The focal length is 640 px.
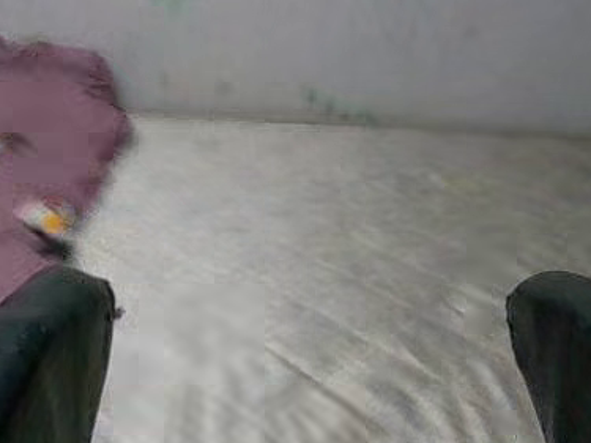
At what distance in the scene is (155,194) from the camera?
1006mm

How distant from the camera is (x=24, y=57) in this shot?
1204 mm

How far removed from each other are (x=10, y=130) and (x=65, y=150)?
119 mm

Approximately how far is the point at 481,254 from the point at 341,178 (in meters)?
0.288

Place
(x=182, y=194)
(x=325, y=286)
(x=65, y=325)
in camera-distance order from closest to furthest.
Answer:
(x=65, y=325), (x=325, y=286), (x=182, y=194)

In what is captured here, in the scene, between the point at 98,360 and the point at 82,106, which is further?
the point at 82,106

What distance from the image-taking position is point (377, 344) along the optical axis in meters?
0.724

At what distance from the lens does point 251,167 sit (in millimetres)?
1119

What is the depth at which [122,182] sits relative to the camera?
40.76 inches

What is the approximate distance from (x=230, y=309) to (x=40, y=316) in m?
0.688

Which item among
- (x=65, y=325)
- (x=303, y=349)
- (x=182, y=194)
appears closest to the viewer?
(x=65, y=325)

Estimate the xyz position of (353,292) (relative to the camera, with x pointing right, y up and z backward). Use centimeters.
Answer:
(7.3, -9.0, -81.2)

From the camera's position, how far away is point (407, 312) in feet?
2.572

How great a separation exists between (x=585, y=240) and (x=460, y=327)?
340 mm

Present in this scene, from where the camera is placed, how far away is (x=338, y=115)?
1349mm

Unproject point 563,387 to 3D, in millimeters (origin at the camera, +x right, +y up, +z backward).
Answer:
(37, -23, -90)

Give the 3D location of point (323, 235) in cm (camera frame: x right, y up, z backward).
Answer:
(4.0, -2.2, -93.1)

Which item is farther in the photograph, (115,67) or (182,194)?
(115,67)

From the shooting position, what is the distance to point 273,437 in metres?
0.591

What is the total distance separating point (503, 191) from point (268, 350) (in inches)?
23.55

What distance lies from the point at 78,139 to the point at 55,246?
302 millimetres

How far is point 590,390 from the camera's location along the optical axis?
8.3 centimetres

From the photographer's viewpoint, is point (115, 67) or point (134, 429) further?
point (115, 67)
